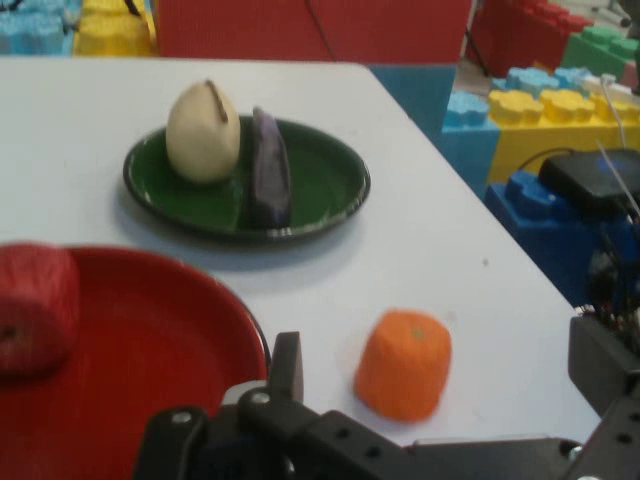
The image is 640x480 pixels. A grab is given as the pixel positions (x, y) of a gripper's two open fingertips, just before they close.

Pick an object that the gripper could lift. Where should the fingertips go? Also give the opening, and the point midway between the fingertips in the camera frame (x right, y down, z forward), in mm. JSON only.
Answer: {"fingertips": [[346, 350], [461, 388]], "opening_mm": 76, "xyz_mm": [53, 84, 391]}

